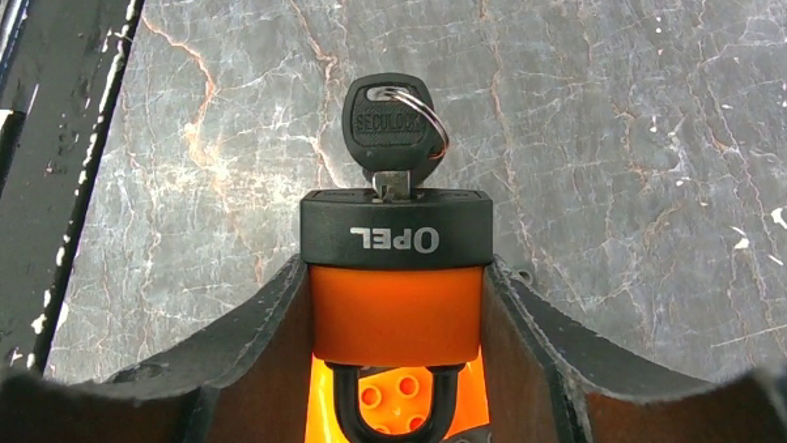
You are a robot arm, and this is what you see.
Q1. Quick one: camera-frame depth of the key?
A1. 0.134 m

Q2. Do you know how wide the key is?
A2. 0.022 m

